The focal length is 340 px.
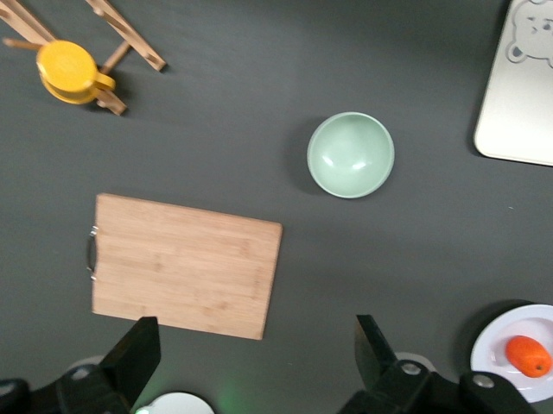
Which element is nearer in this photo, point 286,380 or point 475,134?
point 475,134

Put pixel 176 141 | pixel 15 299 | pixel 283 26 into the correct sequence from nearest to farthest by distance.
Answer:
pixel 283 26 < pixel 176 141 < pixel 15 299

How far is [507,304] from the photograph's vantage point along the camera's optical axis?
25.41 inches

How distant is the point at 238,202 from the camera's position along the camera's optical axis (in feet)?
1.968

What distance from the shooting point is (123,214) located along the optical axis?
0.594 m

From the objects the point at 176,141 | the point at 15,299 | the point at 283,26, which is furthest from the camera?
the point at 15,299

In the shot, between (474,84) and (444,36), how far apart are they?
94 millimetres

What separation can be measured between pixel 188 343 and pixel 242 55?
0.547m

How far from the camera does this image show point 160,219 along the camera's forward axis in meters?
0.595

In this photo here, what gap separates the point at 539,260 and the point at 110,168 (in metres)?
0.806

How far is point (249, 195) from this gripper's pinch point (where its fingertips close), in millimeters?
444

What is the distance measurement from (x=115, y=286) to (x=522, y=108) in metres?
0.786

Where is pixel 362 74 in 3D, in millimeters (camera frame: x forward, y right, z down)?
(550, 138, -225)

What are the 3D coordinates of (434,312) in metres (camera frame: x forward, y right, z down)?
(0.650, 0.303, 0.199)

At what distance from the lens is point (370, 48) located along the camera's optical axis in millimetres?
541

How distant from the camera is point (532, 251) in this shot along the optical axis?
0.621 meters

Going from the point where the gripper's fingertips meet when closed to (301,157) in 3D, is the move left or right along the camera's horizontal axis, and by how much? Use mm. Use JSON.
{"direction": "right", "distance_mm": 50}

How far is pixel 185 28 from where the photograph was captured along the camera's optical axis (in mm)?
534

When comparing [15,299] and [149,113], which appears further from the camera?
[15,299]

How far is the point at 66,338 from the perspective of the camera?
665mm

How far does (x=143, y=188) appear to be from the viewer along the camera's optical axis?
1.951ft

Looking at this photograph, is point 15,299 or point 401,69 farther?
point 15,299

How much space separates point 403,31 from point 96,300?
724 millimetres

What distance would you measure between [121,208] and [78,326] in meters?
0.271

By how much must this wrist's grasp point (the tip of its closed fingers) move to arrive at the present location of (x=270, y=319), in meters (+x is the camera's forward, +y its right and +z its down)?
(0.489, -0.007, 0.151)

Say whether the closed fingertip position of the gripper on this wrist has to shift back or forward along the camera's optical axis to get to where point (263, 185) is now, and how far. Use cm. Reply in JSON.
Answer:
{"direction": "forward", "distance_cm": 42.9}

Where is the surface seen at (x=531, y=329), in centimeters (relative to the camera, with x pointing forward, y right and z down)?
(65.0, 49.5, 23.2)
